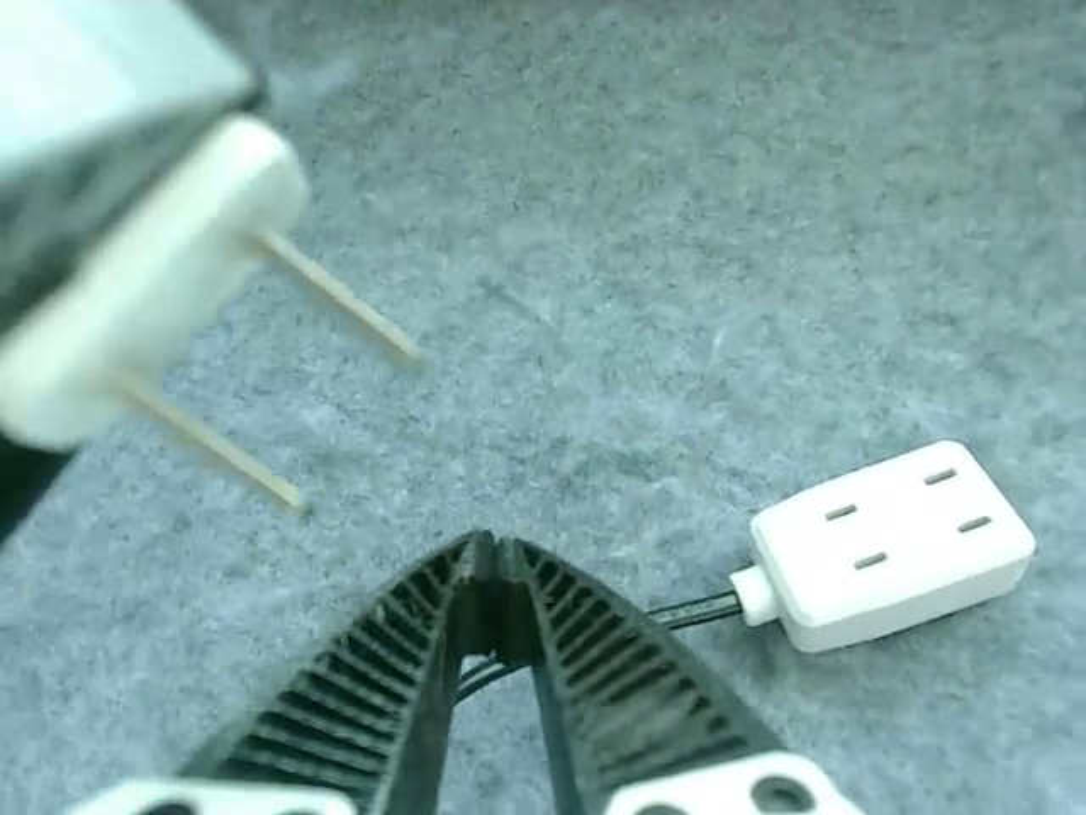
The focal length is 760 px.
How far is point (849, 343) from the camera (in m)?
0.199
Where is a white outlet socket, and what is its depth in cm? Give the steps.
Pixel: (891, 542)
Endpoints: (738, 599), (1011, 505)
Apparent span = sqrt((1011 - 738)**2 + (599 - 505)**2) = 289 px
True span ~ 5.6 cm
Depth = focal length * true span / apparent span = 760 * 5.6 / 289 = 14.7 cm
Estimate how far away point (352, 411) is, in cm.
22.7
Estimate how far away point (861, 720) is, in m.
0.158
